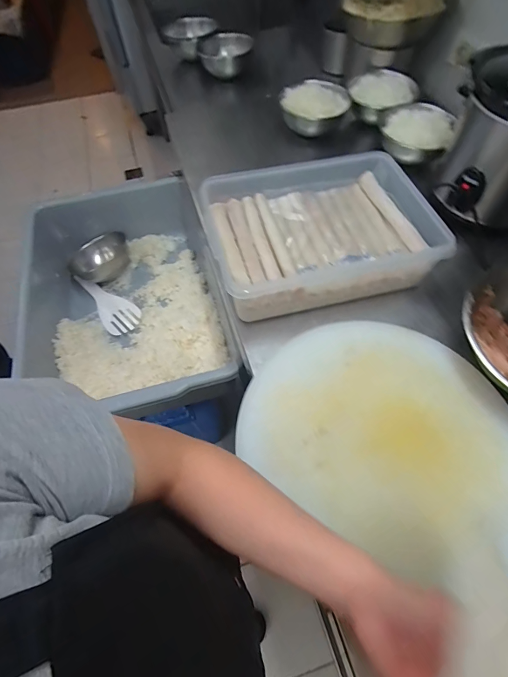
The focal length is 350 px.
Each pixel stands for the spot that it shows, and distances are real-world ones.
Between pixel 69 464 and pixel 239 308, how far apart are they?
0.37 metres

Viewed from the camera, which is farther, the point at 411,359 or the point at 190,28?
the point at 190,28

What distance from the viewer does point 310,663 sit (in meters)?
1.00

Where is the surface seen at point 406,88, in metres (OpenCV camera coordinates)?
(0.364, -0.597, 0.835)

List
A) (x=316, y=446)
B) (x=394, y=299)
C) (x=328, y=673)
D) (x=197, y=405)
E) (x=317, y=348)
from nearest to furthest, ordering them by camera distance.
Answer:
(x=316, y=446)
(x=317, y=348)
(x=394, y=299)
(x=197, y=405)
(x=328, y=673)

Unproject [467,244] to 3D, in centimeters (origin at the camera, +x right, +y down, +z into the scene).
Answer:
(41.5, -18.4, 68.2)

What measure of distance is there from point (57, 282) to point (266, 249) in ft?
1.86

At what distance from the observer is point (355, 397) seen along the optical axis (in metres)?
0.49

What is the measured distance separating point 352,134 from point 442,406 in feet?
2.34

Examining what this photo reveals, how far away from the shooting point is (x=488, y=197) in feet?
2.11

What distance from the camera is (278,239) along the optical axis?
0.60 metres

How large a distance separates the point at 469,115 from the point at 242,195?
414 mm

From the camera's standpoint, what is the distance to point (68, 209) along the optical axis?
0.87 m

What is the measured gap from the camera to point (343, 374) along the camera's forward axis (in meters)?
0.50

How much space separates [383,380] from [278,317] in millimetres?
189

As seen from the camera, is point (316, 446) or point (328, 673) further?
point (328, 673)

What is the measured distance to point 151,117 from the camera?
226.0 centimetres

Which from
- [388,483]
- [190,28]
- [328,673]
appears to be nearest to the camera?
[388,483]

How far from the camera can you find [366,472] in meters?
0.42

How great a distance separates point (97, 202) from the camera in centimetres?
87.5

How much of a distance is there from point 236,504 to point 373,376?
11.11 inches

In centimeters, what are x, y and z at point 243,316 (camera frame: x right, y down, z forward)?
(-1.6, -3.4, 55.7)
